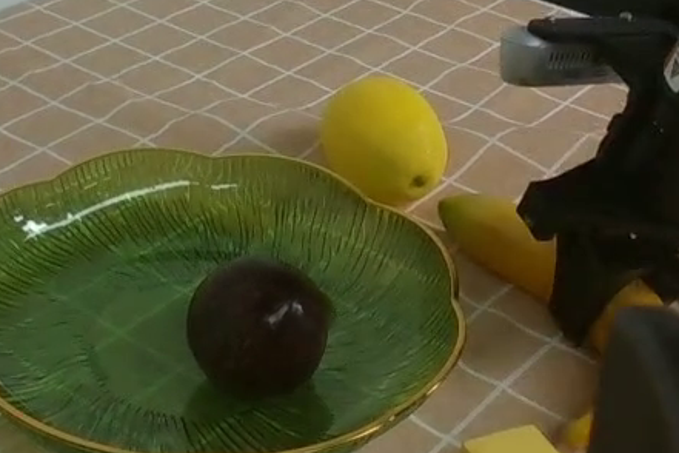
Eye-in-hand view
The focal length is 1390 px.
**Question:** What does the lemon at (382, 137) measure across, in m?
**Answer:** roughly 0.074 meters

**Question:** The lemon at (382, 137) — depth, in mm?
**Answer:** About 737 millimeters.

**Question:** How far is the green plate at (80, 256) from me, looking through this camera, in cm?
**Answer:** The depth is 69.6 centimeters.

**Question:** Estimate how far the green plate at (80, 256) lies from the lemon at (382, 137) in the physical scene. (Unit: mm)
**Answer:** Around 173 millimeters.

